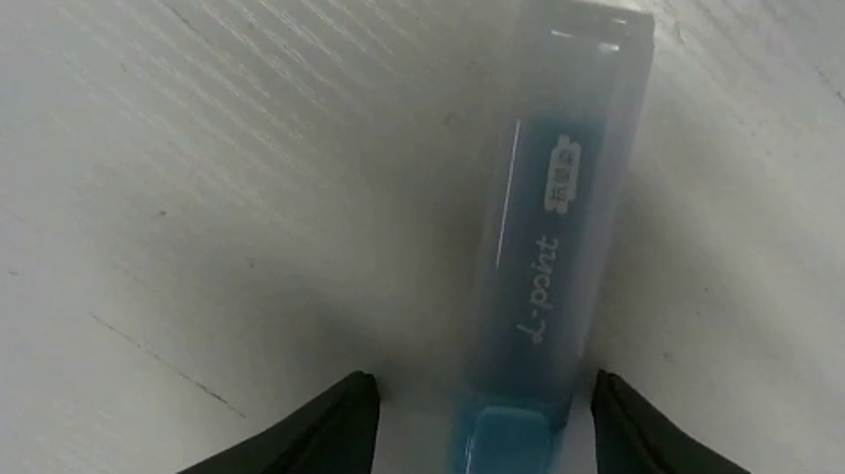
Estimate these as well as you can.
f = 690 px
Estimate depth: the light blue pen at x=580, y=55. Reply in plain English. Answer: The depth is 0.119 m.
From the jaws, how far left or right is the light blue pen? Reply in plain English. Answer: Estimate: 0.018 m right.
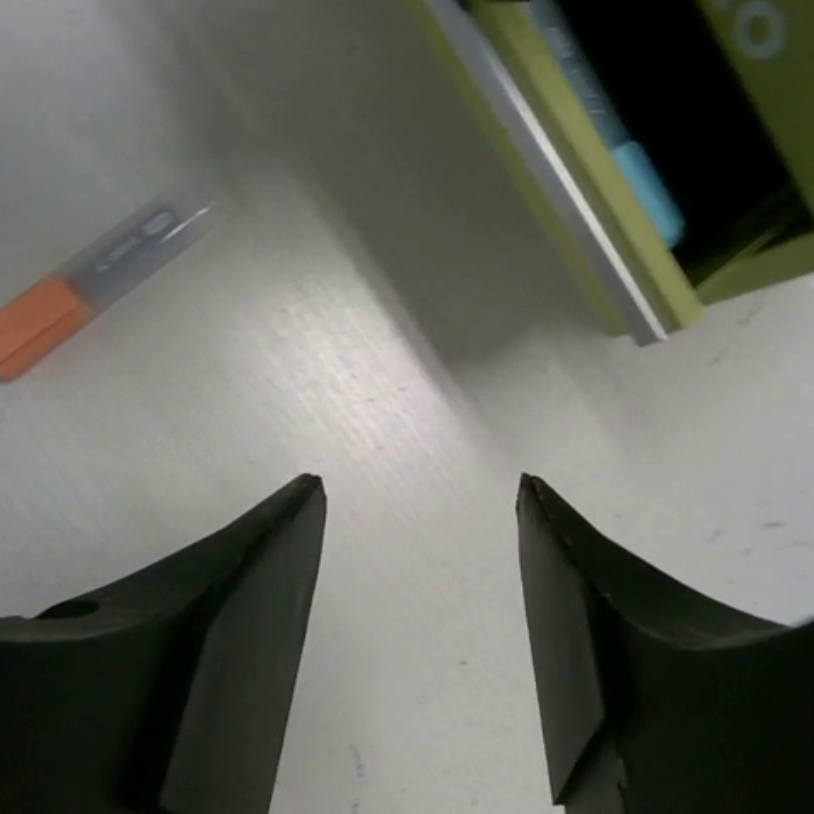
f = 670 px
Estimate depth: the orange pen at x=50, y=312. Reply in plain English. Answer: The depth is 0.268 m.
From the jaws, how far left or right is the light blue pen at x=653, y=185? Reply in plain English. Answer: Estimate: 0.086 m right.
